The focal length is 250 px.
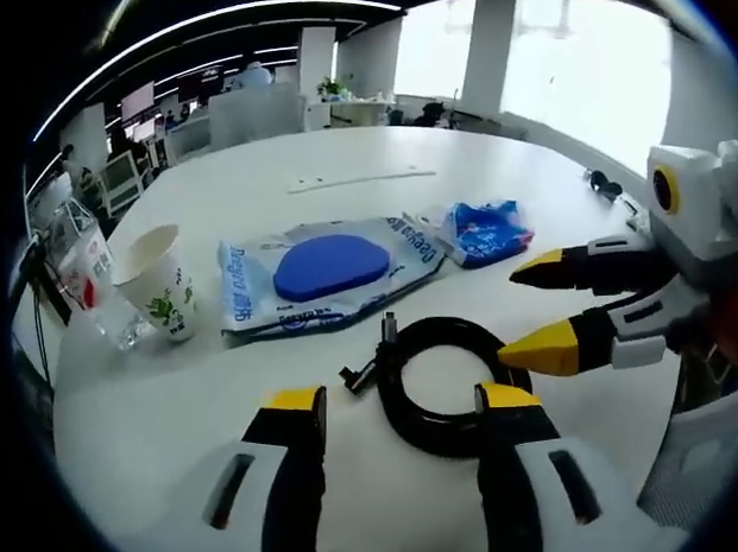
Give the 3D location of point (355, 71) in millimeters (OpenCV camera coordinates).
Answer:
(-425, -4591, 4288)

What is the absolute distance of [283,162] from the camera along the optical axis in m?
0.53

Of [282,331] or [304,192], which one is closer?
[282,331]

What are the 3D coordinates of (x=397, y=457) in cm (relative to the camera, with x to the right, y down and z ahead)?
(1.5, 10.9, 12.2)

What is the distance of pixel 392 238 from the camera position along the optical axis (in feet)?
0.90

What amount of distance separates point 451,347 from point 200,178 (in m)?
0.65

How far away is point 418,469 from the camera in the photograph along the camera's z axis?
115 mm

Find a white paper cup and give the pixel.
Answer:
(158, 281)

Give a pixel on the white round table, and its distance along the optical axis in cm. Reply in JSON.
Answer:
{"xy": [345, 156], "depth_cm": 54.7}

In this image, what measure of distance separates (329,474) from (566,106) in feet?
8.96

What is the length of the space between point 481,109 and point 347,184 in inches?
110.81

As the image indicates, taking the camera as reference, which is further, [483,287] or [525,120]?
[525,120]

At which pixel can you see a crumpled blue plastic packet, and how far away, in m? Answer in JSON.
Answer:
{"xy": [485, 230], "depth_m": 0.286}

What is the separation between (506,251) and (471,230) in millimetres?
50

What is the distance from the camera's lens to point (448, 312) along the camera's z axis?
0.21m

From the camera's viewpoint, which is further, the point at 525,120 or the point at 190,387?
the point at 525,120

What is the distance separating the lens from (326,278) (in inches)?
8.64

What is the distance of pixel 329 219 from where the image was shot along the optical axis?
0.32 meters

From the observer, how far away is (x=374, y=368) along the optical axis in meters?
0.16

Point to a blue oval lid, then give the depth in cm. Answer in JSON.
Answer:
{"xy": [327, 270], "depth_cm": 22.7}

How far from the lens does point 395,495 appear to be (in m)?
0.10
